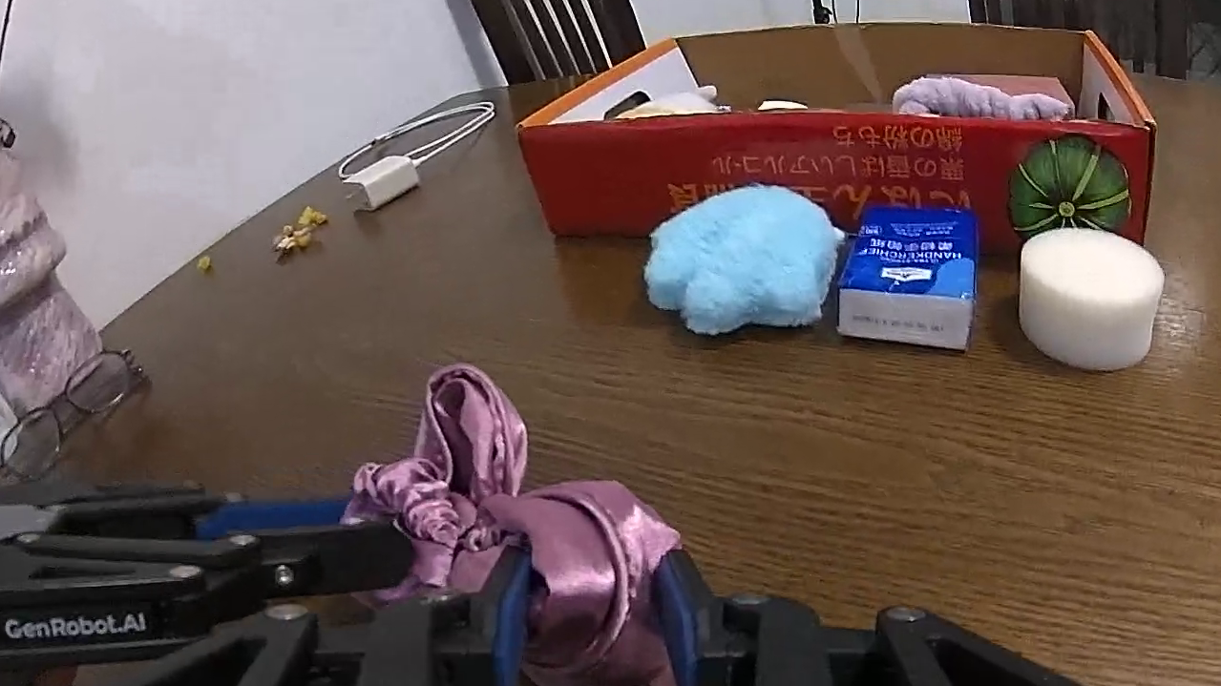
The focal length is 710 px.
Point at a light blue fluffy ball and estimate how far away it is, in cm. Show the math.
Location: (749, 256)
Opposite edges: (645, 269), (837, 249)
Span in the image = sqrt((837 - 645)^2 + (269 - 249)^2) = 193 px
Real span: about 8.2 cm
Depth = focal length * real span / span in the image = 710 * 8.2 / 193 = 30.2 cm
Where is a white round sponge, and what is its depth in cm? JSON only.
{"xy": [1089, 290], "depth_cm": 20.5}
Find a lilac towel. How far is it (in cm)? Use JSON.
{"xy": [596, 544], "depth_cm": 14.0}
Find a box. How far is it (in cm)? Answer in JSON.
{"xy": [606, 177], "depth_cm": 36.6}
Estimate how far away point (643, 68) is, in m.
0.48
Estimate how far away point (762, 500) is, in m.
0.22
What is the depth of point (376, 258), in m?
0.48
